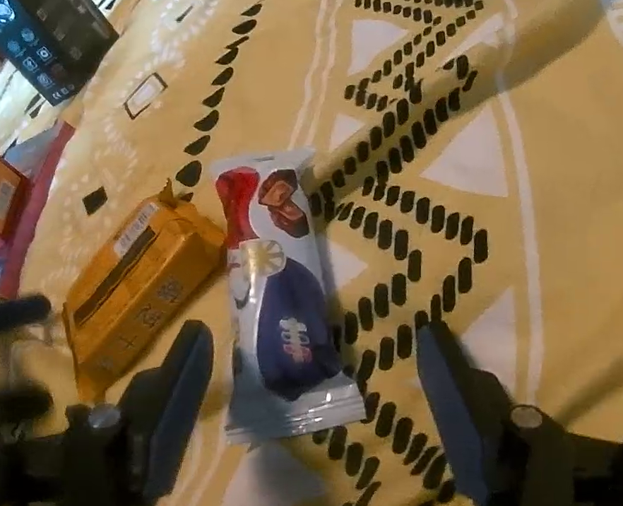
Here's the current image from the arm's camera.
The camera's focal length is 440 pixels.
camera-to-point at column 549, row 20 distance (inches) = 5.7
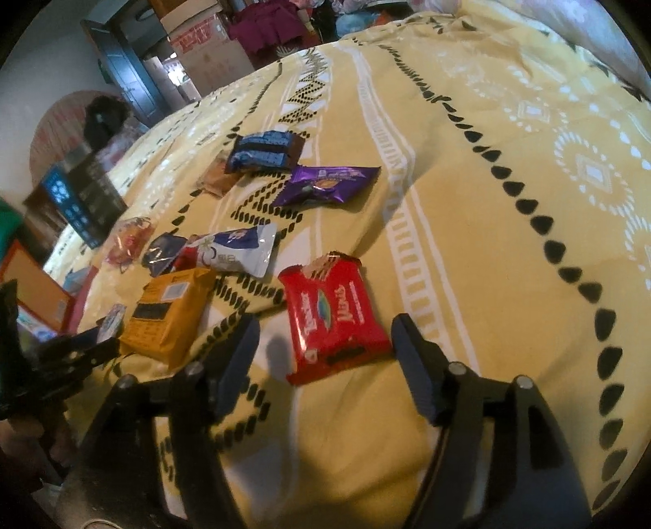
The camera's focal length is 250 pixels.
camera-to-point at column 162, row 314 distance (inches) = 5.7
